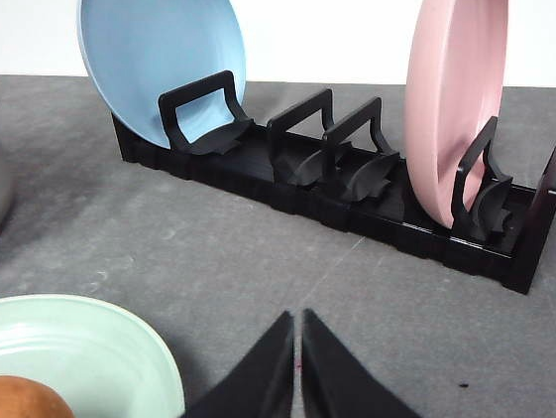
Need depth of the pink dish at (456, 91) from the camera.
A: 14.1 cm B: 58.9 cm C: 22.7 cm D: 36.6 cm
D
How far is it from the point at (205, 171) over to the point at (291, 298)?
A: 18.1 cm B: 29.2 cm C: 11.2 cm D: 6.9 cm
A
the point at (36, 288) further from lens than the black slotted rack at (367, 194)
A: Yes B: No
B
depth of the blue plate at (164, 51)
A: 95.4 cm B: 392.8 cm C: 193.5 cm D: 47.0 cm
D
how far is the pink dish at (456, 91) from the point at (438, 412) in real life
A: 25.2 cm B: 11.6 cm
A
